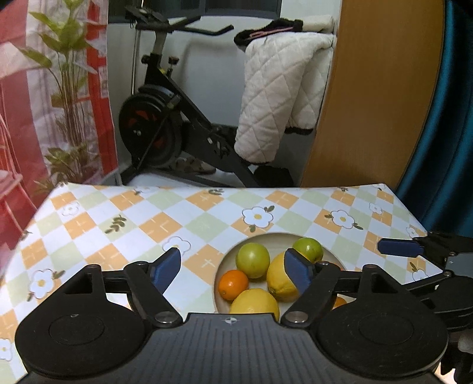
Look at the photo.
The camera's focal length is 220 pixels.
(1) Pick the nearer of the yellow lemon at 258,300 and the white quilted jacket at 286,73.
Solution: yellow lemon
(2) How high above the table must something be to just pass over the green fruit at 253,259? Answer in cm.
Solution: 4.6
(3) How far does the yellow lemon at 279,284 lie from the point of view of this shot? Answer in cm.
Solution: 24.7
